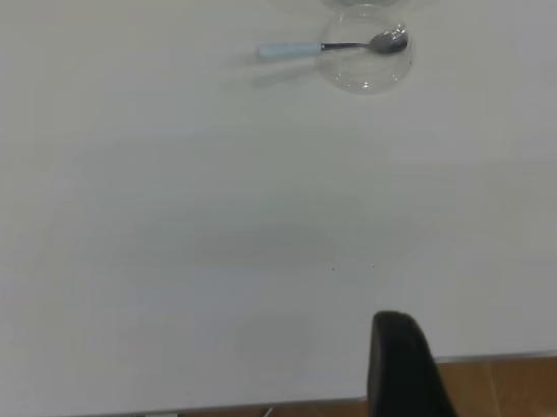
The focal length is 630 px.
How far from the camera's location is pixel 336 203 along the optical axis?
51.2 centimetres

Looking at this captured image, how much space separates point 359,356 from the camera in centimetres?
45.9

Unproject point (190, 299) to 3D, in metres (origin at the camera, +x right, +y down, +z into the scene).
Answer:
(-0.067, 0.070, 0.477)

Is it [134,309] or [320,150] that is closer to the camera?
[134,309]

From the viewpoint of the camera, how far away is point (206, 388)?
1.473ft

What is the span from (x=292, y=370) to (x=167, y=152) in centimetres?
21.0

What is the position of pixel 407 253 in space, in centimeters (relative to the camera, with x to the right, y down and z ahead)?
(10.1, 3.5, 49.3)

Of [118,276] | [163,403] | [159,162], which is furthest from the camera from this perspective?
[159,162]

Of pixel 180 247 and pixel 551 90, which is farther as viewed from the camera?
pixel 551 90

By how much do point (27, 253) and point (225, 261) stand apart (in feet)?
0.51

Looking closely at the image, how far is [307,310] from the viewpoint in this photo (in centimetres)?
47.4

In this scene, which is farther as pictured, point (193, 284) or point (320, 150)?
point (320, 150)

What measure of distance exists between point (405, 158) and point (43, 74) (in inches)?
12.96

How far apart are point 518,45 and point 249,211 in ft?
0.95

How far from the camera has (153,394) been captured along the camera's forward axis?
0.45 meters

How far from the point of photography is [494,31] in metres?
0.58

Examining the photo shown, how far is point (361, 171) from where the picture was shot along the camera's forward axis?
524 millimetres

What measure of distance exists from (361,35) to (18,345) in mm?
393

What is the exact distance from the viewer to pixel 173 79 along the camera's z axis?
0.56m

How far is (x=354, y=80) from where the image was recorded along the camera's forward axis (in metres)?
0.56

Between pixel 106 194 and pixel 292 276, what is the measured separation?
0.17 metres

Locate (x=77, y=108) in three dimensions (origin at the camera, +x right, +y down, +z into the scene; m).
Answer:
(-0.176, -0.088, 0.551)

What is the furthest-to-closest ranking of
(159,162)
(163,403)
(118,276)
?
1. (159,162)
2. (118,276)
3. (163,403)
